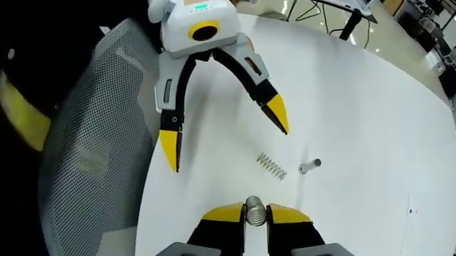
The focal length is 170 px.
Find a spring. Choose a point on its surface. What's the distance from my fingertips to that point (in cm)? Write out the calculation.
Where the fingertips would meet: at (258, 209), depth ≈ 12.5 cm
Spring: at (265, 161), depth ≈ 27.7 cm
Forward = object depth - fingertip depth = 27.7 - 12.5 = 15.2 cm
Right of the fingertips ≈ 1.6 cm
Down from the fingertips ≈ -1.2 cm
Distance = √(forward² + right² + down²) = √(15.2² + 1.6² + (-1.2)²) = 15.3 cm
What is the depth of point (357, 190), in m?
0.270
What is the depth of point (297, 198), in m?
0.259
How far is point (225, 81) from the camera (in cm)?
32.8
